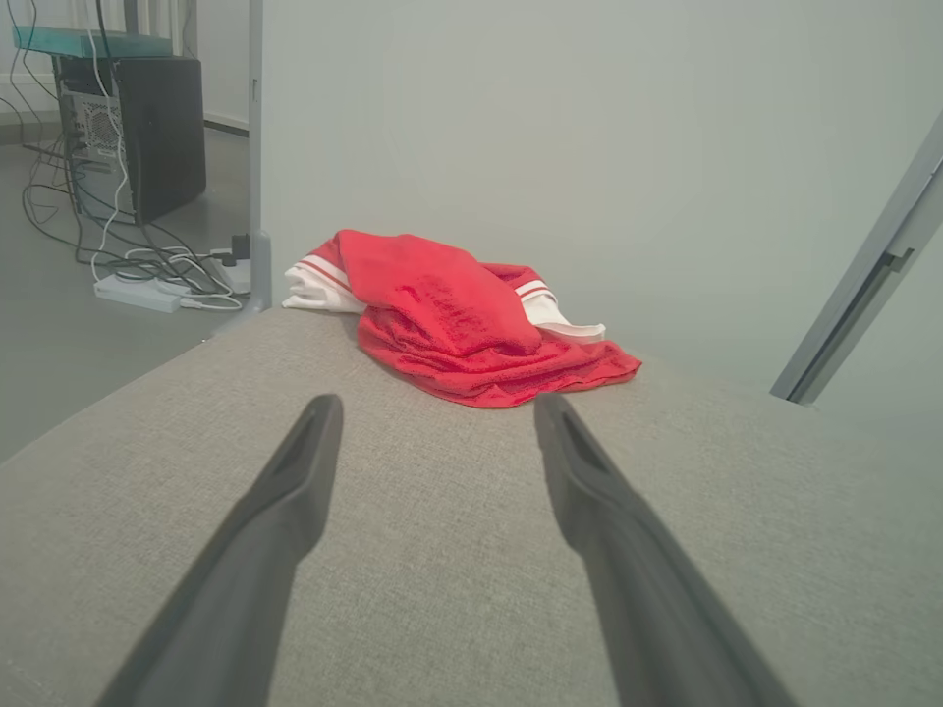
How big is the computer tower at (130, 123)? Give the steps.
Physical size ~ 44.5 cm
Endpoints: (127, 58), (136, 222)
Size in the image = sqrt((136 - 127)**2 + (222 - 58)**2) = 164 px
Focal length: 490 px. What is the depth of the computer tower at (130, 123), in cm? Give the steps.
Depth = focal length * physical size / size in the image = 490 * 44.5 / 164 = 133.0 cm
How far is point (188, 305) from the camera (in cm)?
120.7
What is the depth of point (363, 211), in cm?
87.1
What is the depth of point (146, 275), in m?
1.267
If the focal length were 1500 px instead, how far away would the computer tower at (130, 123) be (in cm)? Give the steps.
Depth = focal length * physical size / size in the image = 1500 * 44.5 / 164 = 407.0 cm
